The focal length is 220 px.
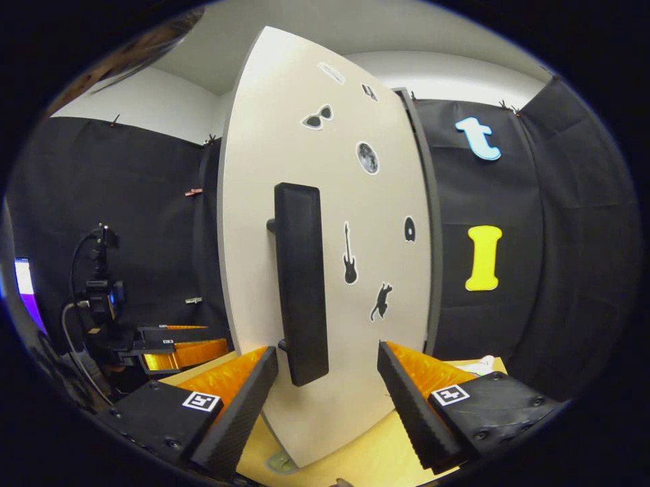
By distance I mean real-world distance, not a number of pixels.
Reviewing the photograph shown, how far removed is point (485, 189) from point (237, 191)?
79.7cm

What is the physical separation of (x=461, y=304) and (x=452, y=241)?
26.0cm

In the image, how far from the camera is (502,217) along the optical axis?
0.570 metres

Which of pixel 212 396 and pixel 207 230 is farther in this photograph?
pixel 207 230

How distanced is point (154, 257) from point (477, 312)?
1.364 m

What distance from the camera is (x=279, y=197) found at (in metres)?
0.114

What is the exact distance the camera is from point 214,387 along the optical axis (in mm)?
74

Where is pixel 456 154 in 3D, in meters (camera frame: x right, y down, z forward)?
(0.470, -0.364, 0.610)

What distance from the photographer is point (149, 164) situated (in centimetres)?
78.3

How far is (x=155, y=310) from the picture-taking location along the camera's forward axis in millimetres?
728

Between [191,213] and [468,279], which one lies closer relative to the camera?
[468,279]

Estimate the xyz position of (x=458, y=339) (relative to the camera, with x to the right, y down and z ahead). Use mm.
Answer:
(512, 409, 635)

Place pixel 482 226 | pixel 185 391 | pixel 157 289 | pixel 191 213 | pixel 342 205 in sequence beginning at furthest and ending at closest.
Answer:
pixel 191 213
pixel 157 289
pixel 482 226
pixel 342 205
pixel 185 391

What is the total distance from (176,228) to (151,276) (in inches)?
11.37

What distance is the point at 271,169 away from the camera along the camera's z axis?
0.434 feet

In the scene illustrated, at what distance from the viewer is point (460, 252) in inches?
24.89

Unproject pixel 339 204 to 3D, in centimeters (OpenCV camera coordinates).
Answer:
(1.2, -3.6, 17.4)

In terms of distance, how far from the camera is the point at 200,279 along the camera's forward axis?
96.3cm

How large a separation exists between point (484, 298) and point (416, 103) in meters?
0.887

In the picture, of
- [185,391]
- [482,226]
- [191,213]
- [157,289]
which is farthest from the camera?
[191,213]

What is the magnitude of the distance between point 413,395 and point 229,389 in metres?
0.087

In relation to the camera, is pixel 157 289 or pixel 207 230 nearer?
pixel 157 289

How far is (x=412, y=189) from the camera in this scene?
0.265m
